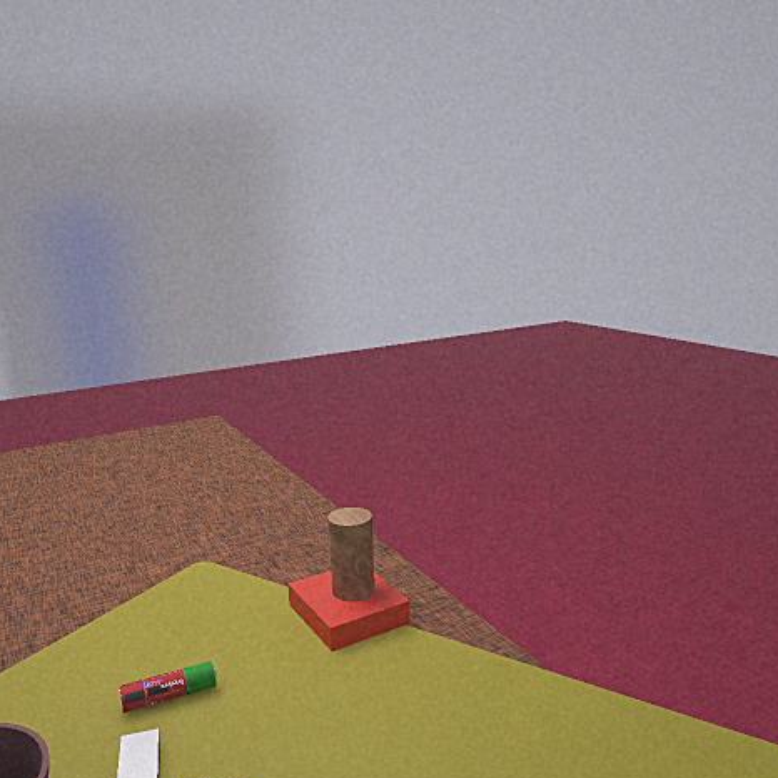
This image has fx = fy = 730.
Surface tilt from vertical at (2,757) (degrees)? approx. 10 degrees
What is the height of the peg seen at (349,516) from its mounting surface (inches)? approx. 3 in
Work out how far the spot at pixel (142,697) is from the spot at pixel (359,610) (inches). approx. 7 in
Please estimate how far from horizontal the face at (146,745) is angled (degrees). approx. 0 degrees
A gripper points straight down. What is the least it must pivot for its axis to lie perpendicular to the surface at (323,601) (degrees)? approx. 1 degree
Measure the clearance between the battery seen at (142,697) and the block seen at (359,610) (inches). approx. 4 in
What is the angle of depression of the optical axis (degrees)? approx. 14 degrees
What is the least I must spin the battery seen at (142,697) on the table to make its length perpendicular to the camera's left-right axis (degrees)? approx. 65 degrees
